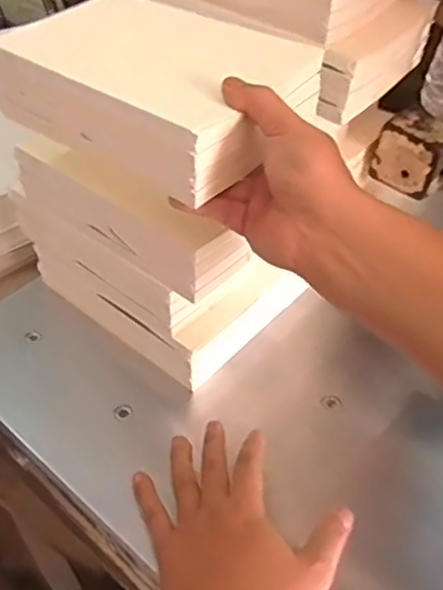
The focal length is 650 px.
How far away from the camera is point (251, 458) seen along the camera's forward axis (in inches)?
20.73

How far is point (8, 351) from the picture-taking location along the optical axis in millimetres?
621

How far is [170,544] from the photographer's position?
1.571ft

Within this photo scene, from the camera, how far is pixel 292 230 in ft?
1.28

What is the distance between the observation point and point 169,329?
1.863ft

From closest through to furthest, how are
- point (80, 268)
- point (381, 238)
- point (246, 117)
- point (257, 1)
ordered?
1. point (381, 238)
2. point (246, 117)
3. point (257, 1)
4. point (80, 268)

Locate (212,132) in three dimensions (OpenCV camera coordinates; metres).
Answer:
(-0.006, -0.103, 0.401)

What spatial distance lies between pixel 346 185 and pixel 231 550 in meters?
0.26

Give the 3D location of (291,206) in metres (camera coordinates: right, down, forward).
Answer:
(0.041, -0.054, 0.390)

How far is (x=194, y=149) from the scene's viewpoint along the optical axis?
399mm

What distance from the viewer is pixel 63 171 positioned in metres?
0.53

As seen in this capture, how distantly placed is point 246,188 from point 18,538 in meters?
0.66

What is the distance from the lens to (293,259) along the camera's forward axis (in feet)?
1.31

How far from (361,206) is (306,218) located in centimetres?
3.1

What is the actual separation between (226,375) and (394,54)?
0.33m

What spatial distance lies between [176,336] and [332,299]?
0.669ft

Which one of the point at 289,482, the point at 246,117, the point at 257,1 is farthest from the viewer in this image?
the point at 289,482

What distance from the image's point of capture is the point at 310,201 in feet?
1.25

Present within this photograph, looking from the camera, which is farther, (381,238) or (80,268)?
(80,268)

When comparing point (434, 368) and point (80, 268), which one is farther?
point (80, 268)

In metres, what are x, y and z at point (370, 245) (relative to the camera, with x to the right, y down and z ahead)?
(0.082, -0.029, 0.370)

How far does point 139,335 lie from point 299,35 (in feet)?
0.98

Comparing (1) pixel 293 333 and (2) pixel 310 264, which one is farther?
(1) pixel 293 333
